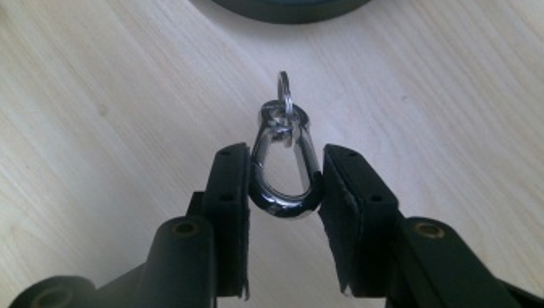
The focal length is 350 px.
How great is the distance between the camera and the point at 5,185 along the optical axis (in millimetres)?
185

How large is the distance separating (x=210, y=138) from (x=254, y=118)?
0.03m

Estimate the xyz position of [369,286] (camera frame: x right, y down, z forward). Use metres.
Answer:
(0.022, 0.030, 0.080)

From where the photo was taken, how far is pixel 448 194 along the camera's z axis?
19.4cm

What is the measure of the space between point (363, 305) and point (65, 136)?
18.8cm

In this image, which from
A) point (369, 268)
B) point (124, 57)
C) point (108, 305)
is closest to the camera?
point (108, 305)

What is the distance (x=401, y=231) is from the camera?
2.85 inches

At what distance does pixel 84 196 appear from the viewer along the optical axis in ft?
0.61

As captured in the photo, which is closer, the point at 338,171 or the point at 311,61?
the point at 338,171

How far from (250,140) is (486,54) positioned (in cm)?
13.5

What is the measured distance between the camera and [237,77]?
0.613ft

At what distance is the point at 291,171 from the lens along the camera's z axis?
190 mm

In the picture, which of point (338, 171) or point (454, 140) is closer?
point (338, 171)

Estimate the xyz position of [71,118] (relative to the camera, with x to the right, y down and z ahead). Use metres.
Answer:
(-0.109, -0.019, 0.185)

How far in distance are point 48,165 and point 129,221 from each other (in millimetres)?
54

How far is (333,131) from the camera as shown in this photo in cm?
19.0

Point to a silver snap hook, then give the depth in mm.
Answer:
[284, 171], 190 mm

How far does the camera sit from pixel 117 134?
18.6cm
